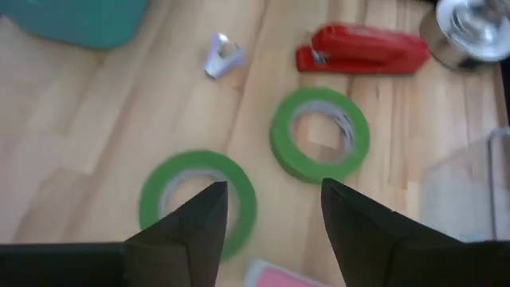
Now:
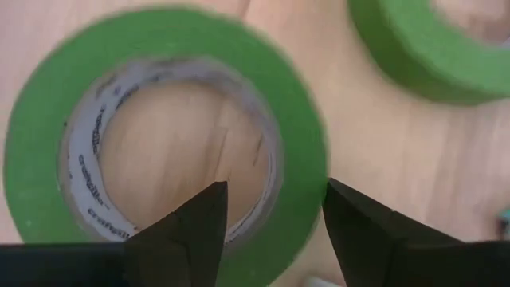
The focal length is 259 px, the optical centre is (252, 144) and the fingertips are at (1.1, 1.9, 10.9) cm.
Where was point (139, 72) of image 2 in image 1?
[185, 173]
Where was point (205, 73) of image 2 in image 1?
[209, 172]
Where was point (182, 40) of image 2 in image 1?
[201, 162]
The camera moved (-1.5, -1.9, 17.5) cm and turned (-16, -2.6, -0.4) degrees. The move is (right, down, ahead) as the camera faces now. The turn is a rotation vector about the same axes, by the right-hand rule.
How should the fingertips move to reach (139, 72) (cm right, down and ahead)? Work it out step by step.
In image 1: (185, 173)
Lens distortion: small
Corrected for the turn = (185, 173) rotated by (16, 2.6, 0.4) degrees = (197, 100)
Parallax in x = 197 − 139 = 58 px
Pixels from centre = 197 − 252 = -55 px
Depth = (focal length × move right − pixels from centre × move ahead) ÷ parallax = (259 × (-1.5) − (-55) × 17.5) ÷ 58 = (-388.5 − (-962.5)) ÷ 58 = 574 ÷ 58 = 9.9 cm
Right of the camera = (x − centre x) × depth ÷ focal length = (139 − 252) × 9.9 ÷ 259 = -4.3 cm
Down from the camera = (y − centre y) × depth ÷ focal length = (72 − 144) × 9.9 ÷ 259 = -2.8 cm
From the fingertips = (right, down, depth) − fingertips = (-4.3, -2.8, 9.9) − (1.1, 1.9, 10.9) = (-5.4, -4.7, -1.0) cm
Between the fingers? no
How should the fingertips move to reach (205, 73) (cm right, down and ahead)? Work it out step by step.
In image 1: (209, 172)
Lens distortion: small
Corrected for the turn = (209, 172) rotated by (16, 2.6, 0.4) degrees = (221, 99)
Parallax in y = 99 − 73 = 26 px
Pixels from centre = 99 − 144 = -45 px
Depth = (focal length × move down − pixels from centre × move ahead) ÷ parallax = (259 × (-1.9) − (-45) × 17.5) ÷ 26 = (-492.1 − (-787.5)) ÷ 26 = 295.4 ÷ 26 = 11.4 cm
Right of the camera = (x − centre x) × depth ÷ focal length = (205 − 252) × 11.4 ÷ 259 = -2.1 cm
Down from the camera = (y − centre y) × depth ÷ focal length = (73 − 144) × 11.4 ÷ 259 = -3.1 cm
From the fingertips = (right, down, depth) − fingertips = (-2.1, -3.1, 11.4) − (1.1, 1.9, 10.9) = (-3.2, -5.0, 0.5) cm
Between the fingers? no
